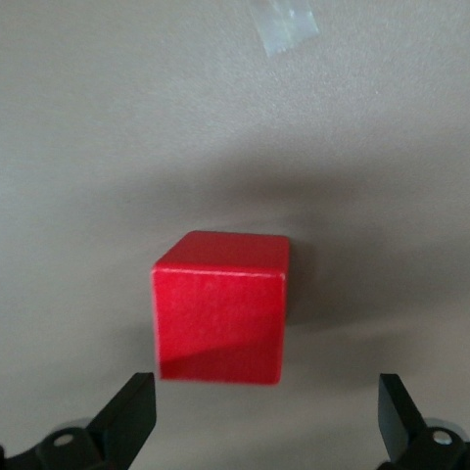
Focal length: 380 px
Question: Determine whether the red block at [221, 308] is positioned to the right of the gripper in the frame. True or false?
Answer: false

